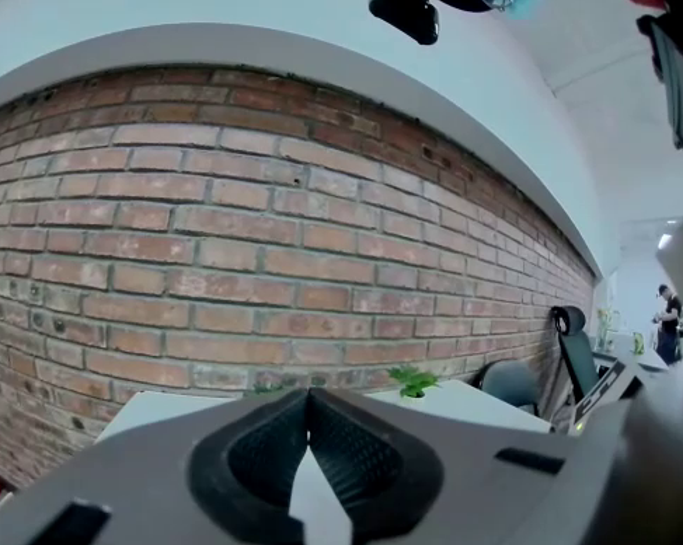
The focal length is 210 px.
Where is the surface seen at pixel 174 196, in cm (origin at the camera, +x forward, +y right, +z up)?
(30.0, -29.2, 14.4)

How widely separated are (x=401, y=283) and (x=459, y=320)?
23.9 centimetres

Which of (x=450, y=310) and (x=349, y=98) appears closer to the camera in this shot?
(x=349, y=98)

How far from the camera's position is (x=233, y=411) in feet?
0.21

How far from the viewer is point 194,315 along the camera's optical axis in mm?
309

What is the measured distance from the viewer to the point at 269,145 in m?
0.37

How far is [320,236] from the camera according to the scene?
1.337ft

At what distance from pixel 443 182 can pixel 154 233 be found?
2.253 ft

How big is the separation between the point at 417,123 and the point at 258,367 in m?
0.72

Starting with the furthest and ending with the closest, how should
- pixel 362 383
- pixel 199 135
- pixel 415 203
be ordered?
1. pixel 415 203
2. pixel 362 383
3. pixel 199 135

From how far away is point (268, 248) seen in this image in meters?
0.37

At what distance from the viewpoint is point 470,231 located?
591 mm

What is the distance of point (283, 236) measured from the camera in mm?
379

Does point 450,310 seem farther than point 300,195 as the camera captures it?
Yes

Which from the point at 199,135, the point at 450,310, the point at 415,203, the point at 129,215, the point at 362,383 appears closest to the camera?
the point at 129,215

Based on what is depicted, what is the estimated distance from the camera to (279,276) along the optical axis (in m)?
0.38

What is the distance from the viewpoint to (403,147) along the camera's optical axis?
1.639 ft

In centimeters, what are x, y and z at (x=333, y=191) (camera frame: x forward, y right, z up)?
(42.1, -1.4, 16.6)

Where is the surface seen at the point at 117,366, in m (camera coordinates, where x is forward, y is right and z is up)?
(0.238, -0.412, -0.173)

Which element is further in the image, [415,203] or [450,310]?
[450,310]

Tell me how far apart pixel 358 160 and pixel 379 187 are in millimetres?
75

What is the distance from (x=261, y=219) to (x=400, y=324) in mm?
374

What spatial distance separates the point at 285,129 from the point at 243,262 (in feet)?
0.95
